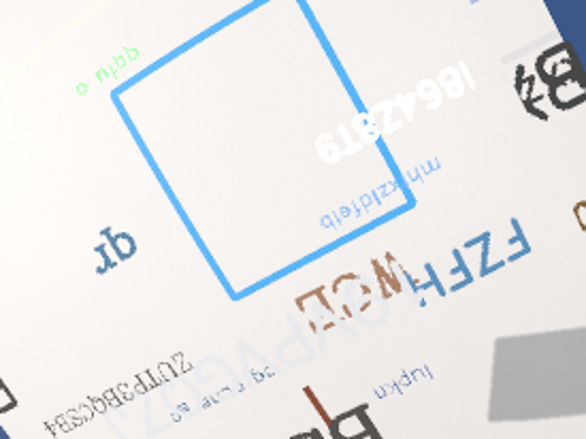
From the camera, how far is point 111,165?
10.1 centimetres

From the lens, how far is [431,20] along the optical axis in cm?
9.0

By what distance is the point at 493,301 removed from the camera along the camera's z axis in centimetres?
9.9

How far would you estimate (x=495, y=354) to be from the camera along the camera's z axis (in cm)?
10.1

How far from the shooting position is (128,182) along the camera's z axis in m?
0.102
